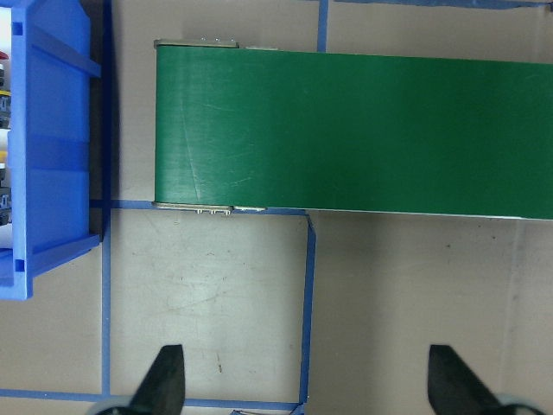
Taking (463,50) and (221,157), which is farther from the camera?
(463,50)

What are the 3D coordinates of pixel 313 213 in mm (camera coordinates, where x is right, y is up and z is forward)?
(40, -6, 465)

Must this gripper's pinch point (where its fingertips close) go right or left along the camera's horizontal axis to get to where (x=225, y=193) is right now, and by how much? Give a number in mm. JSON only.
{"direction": "left", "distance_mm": 65}

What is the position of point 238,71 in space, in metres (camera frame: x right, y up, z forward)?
(-0.039, 0.132, 0.385)

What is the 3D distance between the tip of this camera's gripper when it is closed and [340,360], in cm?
34.9

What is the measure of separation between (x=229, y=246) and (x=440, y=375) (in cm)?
35.3

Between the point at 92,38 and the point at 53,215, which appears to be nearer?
the point at 53,215

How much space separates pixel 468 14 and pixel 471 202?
0.712ft

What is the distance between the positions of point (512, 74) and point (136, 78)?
393 mm

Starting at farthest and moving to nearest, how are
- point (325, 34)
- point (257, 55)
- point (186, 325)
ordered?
point (186, 325), point (325, 34), point (257, 55)

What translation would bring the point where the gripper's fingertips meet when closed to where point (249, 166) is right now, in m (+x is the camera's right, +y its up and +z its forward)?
(-0.041, 0.100, 0.234)

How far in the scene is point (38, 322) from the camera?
477mm

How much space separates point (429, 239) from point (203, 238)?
26.3 cm

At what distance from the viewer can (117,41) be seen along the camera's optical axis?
447mm

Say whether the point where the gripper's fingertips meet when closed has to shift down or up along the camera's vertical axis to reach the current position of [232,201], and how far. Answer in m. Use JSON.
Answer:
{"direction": "up", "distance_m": 0.065}

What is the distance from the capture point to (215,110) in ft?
1.27

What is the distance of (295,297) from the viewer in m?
0.47

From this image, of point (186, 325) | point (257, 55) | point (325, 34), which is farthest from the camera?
point (186, 325)

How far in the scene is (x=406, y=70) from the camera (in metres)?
0.39

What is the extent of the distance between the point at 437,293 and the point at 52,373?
18.59 inches

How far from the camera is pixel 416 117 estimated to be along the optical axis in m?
0.39

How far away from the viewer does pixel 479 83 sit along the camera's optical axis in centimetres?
38.7

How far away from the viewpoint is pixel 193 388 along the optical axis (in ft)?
1.59

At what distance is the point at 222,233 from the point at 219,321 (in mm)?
105

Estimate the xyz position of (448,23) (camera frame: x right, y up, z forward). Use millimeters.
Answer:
(189, 207, 445)

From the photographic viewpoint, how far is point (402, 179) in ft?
1.29

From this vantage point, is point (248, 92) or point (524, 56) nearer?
point (248, 92)
